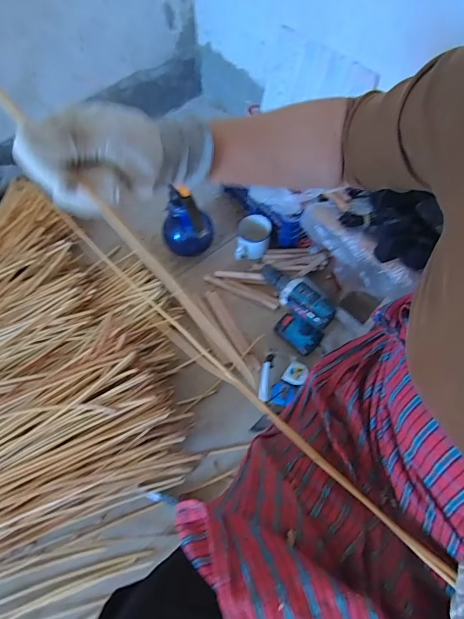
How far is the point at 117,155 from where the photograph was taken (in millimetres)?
285

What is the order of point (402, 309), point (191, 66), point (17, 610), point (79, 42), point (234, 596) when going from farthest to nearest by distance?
point (191, 66) > point (79, 42) > point (17, 610) > point (402, 309) > point (234, 596)

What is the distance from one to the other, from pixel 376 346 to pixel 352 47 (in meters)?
0.70

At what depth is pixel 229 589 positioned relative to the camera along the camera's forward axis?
0.32 meters

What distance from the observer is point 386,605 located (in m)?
0.35

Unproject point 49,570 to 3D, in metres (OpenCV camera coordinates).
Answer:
(-0.358, 0.512, 0.724)

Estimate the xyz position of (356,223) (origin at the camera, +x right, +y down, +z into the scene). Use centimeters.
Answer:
(23.8, -16.3, 70.2)

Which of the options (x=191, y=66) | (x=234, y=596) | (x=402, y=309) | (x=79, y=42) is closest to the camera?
(x=234, y=596)

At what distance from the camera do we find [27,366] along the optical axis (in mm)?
855

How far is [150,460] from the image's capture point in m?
0.74

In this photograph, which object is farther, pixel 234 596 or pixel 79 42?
pixel 79 42

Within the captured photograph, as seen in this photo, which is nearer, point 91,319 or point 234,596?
point 234,596

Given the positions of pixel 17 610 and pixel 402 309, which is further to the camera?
pixel 17 610

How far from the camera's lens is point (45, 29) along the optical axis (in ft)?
3.13

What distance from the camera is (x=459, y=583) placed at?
32.6 cm

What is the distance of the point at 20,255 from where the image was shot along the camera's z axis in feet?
3.08

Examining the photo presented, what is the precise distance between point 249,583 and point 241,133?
403 mm

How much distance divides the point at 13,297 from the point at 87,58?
720 millimetres

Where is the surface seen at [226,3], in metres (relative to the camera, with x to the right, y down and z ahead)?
(-0.017, -0.870, 1.050)

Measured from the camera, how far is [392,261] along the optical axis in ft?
2.22

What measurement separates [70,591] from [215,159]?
830 millimetres

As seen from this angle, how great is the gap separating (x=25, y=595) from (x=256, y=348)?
67.6 cm

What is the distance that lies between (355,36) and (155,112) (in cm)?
74.1
